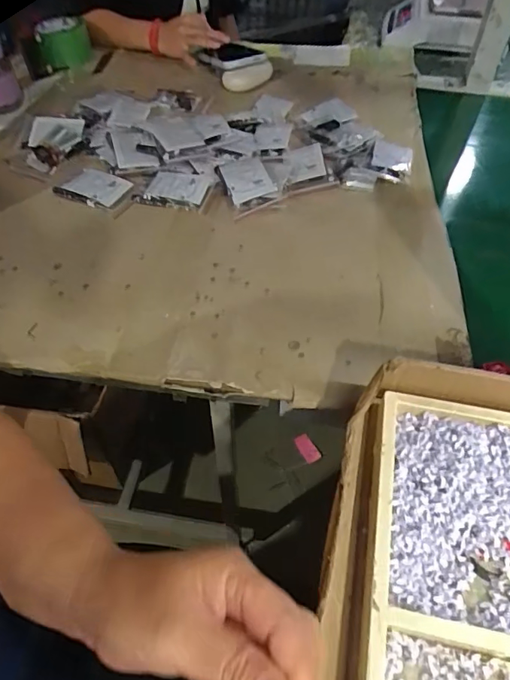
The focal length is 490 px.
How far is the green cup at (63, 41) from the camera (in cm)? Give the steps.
Opposite edges: (36, 42), (91, 42)
Real size ≈ 10.2 cm
Apparent size = 91 − 36 = 55 px
Depth = focal length × real size ÷ apparent size = 490 × 10.2 ÷ 55 = 90.9 cm
